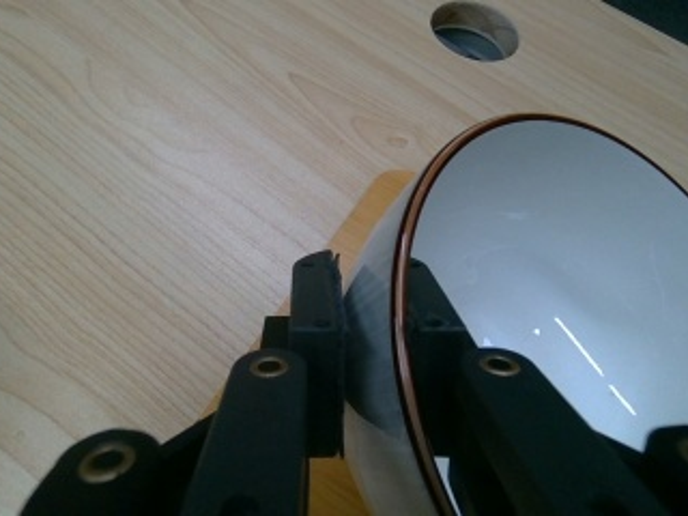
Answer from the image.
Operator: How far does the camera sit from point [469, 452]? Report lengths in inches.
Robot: 2.7 in
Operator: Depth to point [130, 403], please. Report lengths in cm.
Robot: 14.5 cm
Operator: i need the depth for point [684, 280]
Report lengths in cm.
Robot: 13.7 cm
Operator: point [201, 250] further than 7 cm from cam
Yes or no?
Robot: Yes
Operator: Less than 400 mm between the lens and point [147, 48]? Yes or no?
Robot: Yes
